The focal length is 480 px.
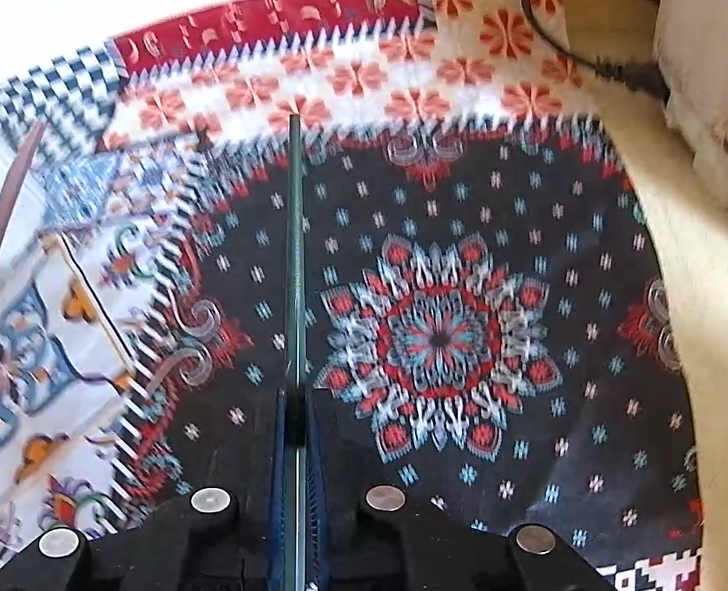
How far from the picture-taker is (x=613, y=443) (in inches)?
6.83

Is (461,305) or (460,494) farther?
(461,305)

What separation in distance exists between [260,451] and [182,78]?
33.6 centimetres

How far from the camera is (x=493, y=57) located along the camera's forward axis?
29.7 cm

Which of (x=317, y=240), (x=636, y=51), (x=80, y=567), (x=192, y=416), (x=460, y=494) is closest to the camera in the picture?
(x=80, y=567)

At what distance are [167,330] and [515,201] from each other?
0.188 m

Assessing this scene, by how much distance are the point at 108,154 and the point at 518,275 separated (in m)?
0.286

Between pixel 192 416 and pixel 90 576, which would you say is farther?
pixel 192 416

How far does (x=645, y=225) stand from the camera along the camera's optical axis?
21.8cm

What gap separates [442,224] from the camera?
23.5cm

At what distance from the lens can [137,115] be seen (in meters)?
0.320

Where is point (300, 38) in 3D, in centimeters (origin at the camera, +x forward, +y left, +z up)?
(31.8, 4.2, 19.0)

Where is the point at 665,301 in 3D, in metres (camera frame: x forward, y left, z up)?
(0.198, -0.145, -0.003)

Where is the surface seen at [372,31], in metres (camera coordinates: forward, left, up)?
(0.310, -0.012, 0.188)

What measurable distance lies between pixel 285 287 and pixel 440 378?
8.5 cm

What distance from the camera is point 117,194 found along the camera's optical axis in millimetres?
281

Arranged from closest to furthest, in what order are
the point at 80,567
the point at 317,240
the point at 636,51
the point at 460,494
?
the point at 80,567 < the point at 460,494 < the point at 317,240 < the point at 636,51

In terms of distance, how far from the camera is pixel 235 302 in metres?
0.229

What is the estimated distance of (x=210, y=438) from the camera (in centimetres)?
19.7

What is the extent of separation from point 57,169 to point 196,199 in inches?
5.86

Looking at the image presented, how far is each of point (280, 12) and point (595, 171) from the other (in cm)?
24.2

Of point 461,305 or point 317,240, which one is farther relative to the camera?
point 317,240

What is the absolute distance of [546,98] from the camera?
0.271 meters
